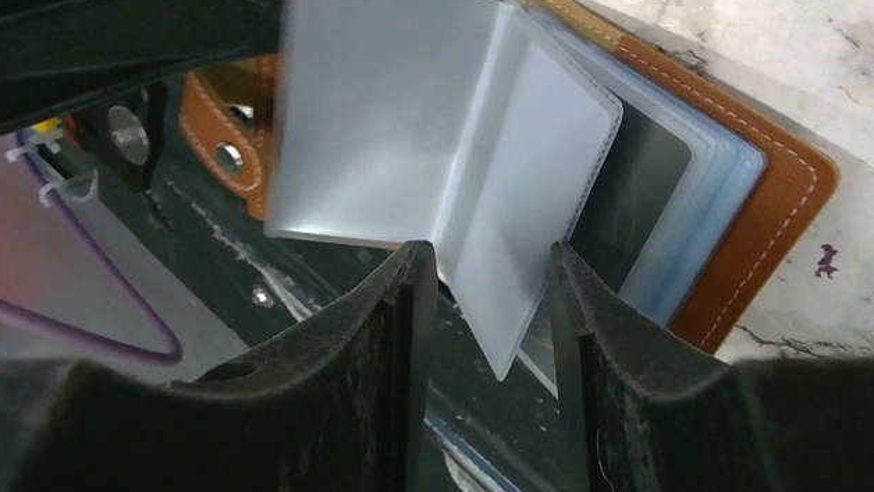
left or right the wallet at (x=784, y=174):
right
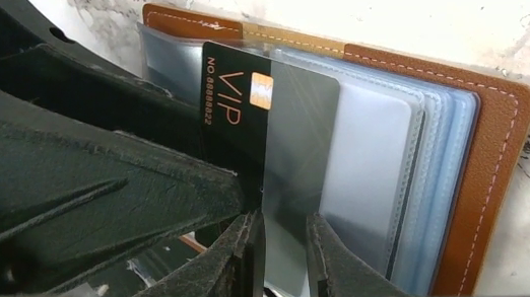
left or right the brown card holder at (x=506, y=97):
right
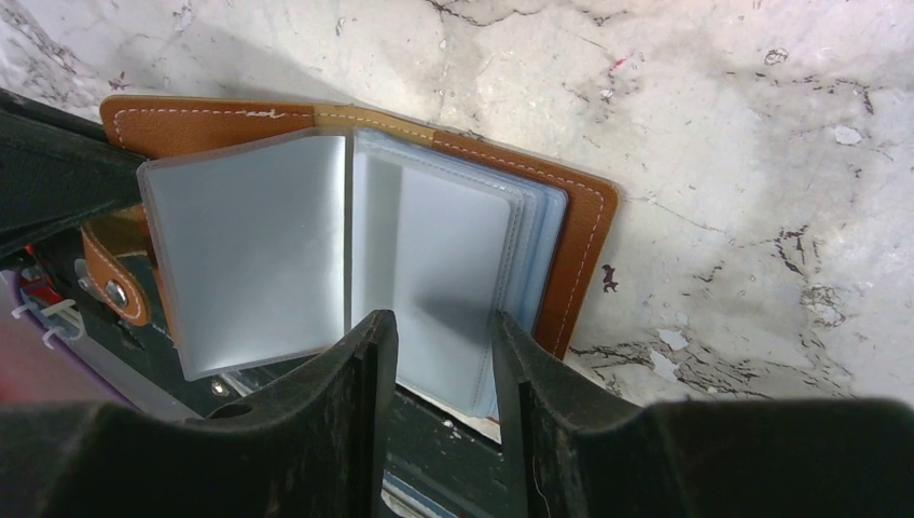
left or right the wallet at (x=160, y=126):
left
